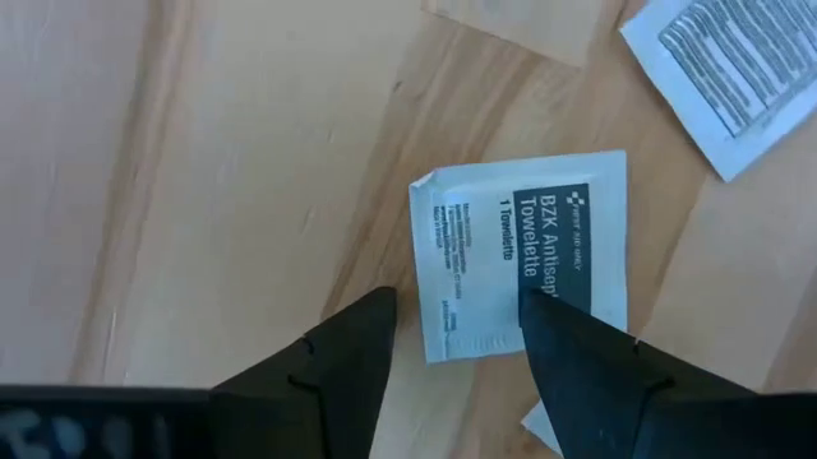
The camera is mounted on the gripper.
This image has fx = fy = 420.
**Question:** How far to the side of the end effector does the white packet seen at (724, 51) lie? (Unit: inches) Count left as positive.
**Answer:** -2.6

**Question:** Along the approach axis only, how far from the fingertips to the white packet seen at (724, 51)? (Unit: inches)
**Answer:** 0.5

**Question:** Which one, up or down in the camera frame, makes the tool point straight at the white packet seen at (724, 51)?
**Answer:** up

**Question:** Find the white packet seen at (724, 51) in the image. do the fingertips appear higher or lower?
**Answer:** lower

